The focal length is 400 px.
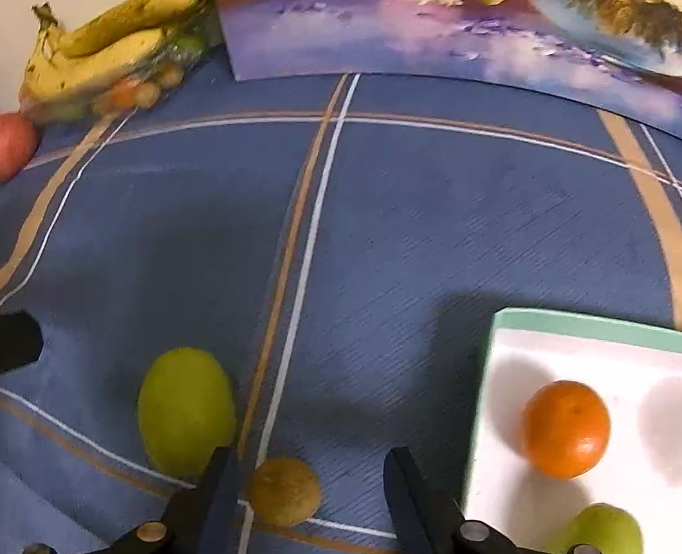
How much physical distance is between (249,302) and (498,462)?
4.97 inches

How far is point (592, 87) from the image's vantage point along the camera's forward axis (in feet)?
0.77

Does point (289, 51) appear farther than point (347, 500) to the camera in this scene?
Yes

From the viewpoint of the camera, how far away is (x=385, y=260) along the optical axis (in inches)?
7.04

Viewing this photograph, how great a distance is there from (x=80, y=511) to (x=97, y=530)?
1.4 centimetres

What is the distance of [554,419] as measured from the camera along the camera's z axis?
0.11 m

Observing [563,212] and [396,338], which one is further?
[563,212]

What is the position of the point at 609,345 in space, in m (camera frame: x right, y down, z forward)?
(0.111, 0.022, 0.134)

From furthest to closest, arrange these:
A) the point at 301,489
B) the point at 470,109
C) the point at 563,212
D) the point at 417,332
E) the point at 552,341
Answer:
the point at 470,109, the point at 563,212, the point at 417,332, the point at 552,341, the point at 301,489

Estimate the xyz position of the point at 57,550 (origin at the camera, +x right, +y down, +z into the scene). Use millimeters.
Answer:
(-136, 124, 118)

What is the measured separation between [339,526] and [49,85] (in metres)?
0.41

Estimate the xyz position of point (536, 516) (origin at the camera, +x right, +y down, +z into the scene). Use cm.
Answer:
(7.7, 8.5, 11.5)

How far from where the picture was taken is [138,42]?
25.9 cm

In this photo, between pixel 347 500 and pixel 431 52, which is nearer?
pixel 347 500

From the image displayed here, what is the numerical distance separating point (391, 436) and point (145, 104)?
12.59 inches

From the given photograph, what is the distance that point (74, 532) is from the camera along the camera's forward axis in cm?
12.3

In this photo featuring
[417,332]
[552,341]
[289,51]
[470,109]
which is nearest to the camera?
[552,341]

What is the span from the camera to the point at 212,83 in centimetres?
30.1

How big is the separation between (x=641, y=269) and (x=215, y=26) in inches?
15.58

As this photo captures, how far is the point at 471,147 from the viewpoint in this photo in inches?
8.49

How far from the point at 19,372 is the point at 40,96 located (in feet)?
0.89

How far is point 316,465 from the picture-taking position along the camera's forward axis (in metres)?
0.14

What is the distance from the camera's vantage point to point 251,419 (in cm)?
14.9
